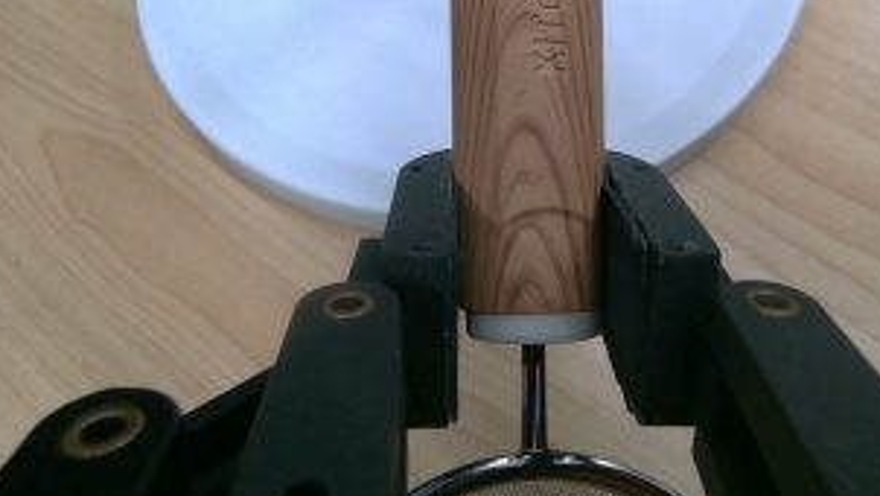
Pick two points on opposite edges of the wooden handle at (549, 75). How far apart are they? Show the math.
True span ≈ 2.2 cm
Endpoints: (456, 75), (601, 75)
Apparent span = 601 − 456 = 145 px
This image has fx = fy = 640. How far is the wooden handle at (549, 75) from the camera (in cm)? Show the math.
Distance from the camera = focal length × true span ÷ apparent span = 640 × 2.2 ÷ 145 = 9.7 cm
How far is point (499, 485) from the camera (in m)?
0.09
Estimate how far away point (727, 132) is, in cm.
17.2
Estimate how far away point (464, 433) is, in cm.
14.5
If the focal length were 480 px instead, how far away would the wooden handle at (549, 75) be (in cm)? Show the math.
Distance from the camera = focal length × true span ÷ apparent span = 480 × 2.2 ÷ 145 = 7.3 cm
